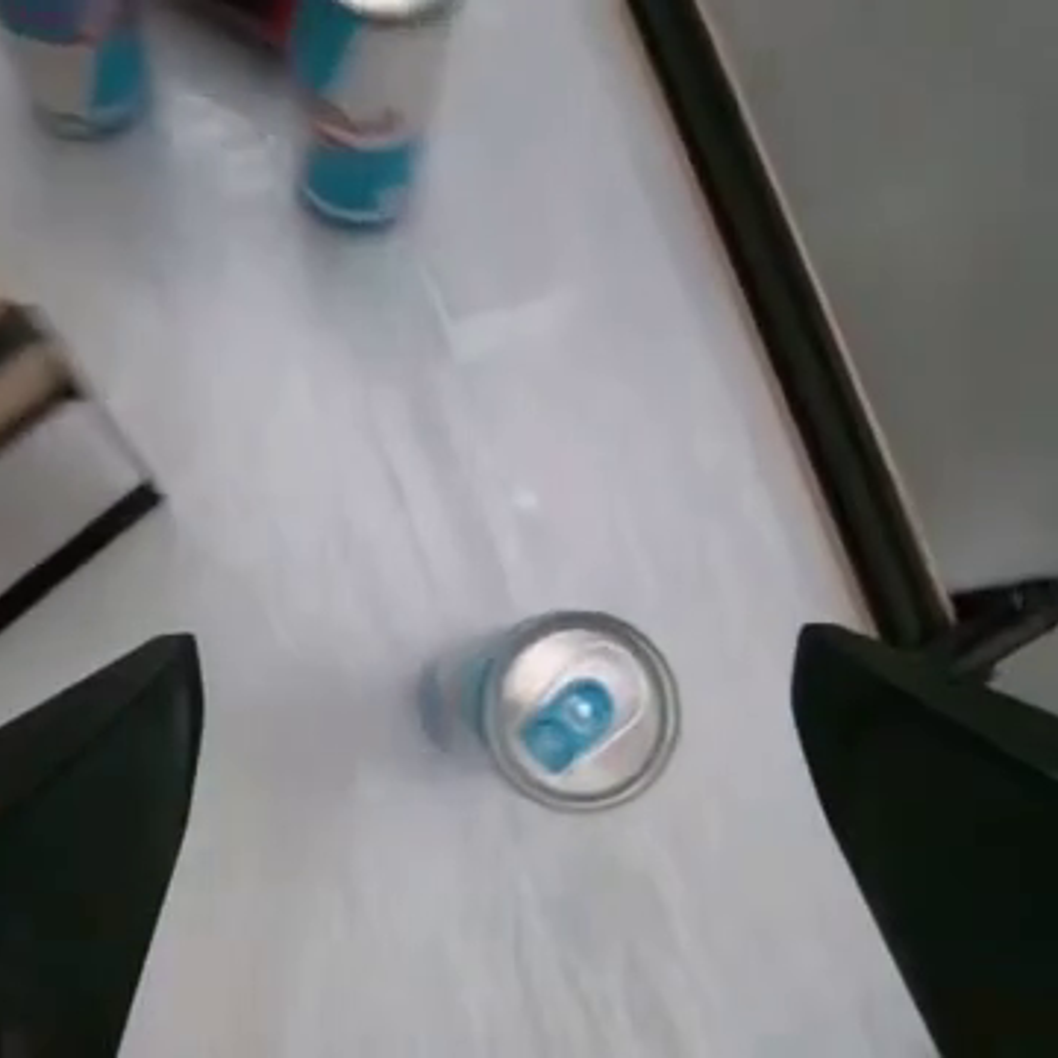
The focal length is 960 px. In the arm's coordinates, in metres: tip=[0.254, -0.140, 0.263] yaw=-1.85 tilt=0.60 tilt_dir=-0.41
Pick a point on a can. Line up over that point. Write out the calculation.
Can: pixel (556, 692)
Where the gripper would land: (373, 737)
Gap right in the image ≈ 0.040 m
Gap up in the image ≈ 0.008 m
Image right, in the arm's axes = (cos(yaw), sin(yaw)) = (cos(-1.85), sin(-1.85)) = (-0.276, -0.961)
Image up, in the arm's axes = (-sin(yaw), cos(yaw)) = (0.961, -0.276)
Move = gap right × image right + gap up × image up = 0.040 × (-0.276, -0.961) + 0.008 × (0.961, -0.276) = (-0.003, -0.041) m
New position = tip + move = (0.254, -0.140) + (-0.003, -0.041) = (0.251, -0.181) m
Length of the move = √((-0.003)² + (-0.041)²) = 0.041 m
Already lined up (within 0.02 m)? 0.041 ≥ 0.02, so no
